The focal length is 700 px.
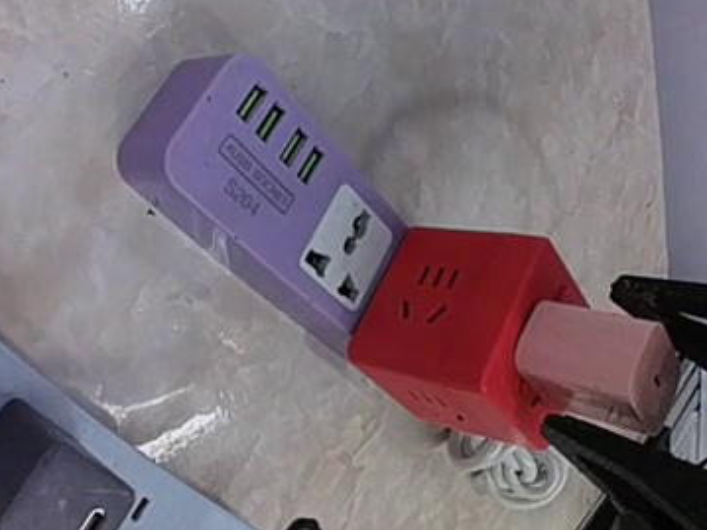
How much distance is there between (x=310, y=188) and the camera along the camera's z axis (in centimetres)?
22.8

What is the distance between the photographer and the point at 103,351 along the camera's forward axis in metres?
0.21

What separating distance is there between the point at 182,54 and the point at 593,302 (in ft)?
1.13

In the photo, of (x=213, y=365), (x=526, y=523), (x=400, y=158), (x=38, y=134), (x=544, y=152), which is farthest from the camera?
(x=526, y=523)

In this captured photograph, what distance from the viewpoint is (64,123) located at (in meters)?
0.19

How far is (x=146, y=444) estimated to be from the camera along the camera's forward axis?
0.747 feet

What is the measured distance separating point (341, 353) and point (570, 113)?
235 mm

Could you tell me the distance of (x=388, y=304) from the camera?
248mm

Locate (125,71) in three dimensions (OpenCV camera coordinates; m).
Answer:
(-0.073, -0.059, 0.206)

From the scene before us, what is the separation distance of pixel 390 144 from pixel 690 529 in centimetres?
19.6

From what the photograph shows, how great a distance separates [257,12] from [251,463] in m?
0.17

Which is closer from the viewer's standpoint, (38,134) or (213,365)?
(38,134)

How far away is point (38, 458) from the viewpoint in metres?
0.14

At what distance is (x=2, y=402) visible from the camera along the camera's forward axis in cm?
16.4

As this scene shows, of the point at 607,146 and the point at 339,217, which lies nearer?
the point at 339,217

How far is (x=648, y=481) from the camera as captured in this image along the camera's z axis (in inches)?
7.14

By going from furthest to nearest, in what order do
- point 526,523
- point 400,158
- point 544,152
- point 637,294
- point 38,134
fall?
point 526,523 > point 544,152 > point 400,158 > point 637,294 > point 38,134

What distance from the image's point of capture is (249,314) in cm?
25.5

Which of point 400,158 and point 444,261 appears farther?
point 400,158

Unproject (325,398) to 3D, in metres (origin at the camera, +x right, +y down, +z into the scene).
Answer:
(-0.012, 0.056, 0.287)

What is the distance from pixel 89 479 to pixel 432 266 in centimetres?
14.2

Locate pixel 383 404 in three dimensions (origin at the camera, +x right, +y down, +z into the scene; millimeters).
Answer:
(13, 64, 315)

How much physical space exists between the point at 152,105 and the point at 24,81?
0.140ft
